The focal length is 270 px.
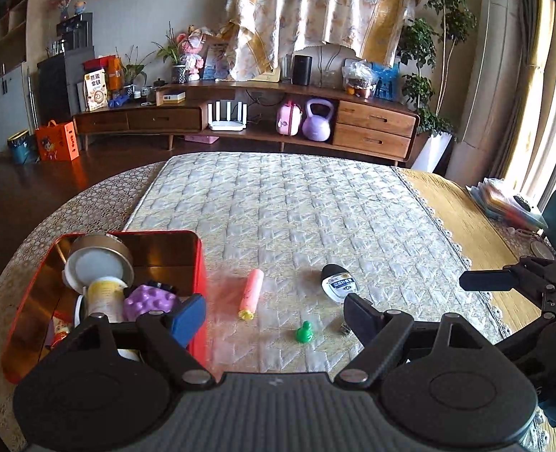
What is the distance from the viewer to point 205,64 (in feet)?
5.308

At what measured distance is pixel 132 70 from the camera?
5.362 ft

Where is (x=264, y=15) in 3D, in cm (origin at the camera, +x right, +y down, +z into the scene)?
(-8.2, -133.8, 132.2)

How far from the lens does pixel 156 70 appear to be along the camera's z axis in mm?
1658

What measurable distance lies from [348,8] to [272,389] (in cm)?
186.3

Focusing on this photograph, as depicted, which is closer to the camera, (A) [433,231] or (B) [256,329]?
(B) [256,329]

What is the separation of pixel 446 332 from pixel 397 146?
5.609ft

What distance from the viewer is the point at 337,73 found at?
5.306 feet

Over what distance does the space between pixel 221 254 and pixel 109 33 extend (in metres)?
2.380

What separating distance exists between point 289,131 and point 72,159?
5.632ft

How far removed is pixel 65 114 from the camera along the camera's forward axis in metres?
1.535

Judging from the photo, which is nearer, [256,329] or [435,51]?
[256,329]

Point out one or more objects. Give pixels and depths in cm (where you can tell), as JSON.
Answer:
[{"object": "mat", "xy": [295, 209], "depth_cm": 42.1}, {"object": "wooden TV cabinet", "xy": [371, 126], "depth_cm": 149.2}, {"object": "black cap", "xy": [333, 270], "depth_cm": 30.2}, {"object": "green pawn", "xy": [304, 333], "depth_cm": 24.0}, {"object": "pink tube", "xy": [251, 293], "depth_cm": 26.8}, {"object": "purple knobbly ball", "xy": [150, 303]}]

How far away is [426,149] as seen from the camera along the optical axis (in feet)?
4.954

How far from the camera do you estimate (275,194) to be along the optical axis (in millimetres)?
451

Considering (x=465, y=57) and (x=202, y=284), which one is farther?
(x=465, y=57)

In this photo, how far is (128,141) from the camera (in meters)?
1.866

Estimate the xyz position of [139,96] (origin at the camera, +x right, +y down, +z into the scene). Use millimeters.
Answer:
(-1027, -979, 1650)
